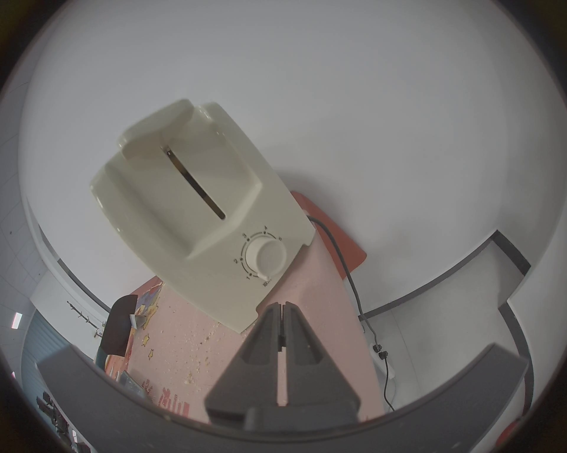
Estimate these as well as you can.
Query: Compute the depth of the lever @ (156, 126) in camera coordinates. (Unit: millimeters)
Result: ~70mm
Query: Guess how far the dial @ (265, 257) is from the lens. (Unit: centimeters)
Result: ~10.8cm
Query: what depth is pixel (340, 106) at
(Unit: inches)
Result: ~8.4in
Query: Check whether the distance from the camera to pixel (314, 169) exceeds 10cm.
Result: yep
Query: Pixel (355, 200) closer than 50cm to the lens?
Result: yep
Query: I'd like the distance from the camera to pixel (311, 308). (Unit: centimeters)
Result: ~10.6cm
